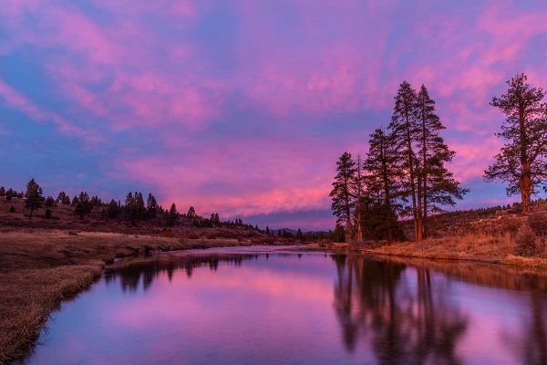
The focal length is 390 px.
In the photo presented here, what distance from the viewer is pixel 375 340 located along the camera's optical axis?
397 inches

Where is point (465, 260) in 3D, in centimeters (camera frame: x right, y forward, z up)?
(1565, 3178, -636)

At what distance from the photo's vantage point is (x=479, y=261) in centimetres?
3025

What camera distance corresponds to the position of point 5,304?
12328mm

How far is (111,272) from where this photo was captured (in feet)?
89.9

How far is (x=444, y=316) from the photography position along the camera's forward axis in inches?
515

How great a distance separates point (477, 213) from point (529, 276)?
180ft

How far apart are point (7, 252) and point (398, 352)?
24.3 m

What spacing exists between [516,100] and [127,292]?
1419 inches

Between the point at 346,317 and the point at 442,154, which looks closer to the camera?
the point at 346,317

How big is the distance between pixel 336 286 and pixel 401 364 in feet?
43.3

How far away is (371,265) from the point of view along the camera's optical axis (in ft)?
108

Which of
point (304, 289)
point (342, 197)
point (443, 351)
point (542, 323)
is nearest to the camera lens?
point (443, 351)

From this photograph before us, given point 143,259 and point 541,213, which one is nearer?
point 541,213

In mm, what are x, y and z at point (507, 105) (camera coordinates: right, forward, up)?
(21559, 35938, 7102)

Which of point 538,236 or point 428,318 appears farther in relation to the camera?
point 538,236

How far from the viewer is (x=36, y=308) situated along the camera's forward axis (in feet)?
40.1

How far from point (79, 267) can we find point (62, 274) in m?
4.19

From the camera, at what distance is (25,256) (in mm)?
24031

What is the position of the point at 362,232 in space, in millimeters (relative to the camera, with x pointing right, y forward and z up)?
(14188, 62219, -7931)

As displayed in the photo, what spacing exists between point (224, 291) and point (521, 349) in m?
13.2

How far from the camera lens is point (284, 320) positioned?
42.4 ft

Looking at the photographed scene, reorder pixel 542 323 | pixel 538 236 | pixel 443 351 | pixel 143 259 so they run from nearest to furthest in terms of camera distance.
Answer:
pixel 443 351, pixel 542 323, pixel 538 236, pixel 143 259
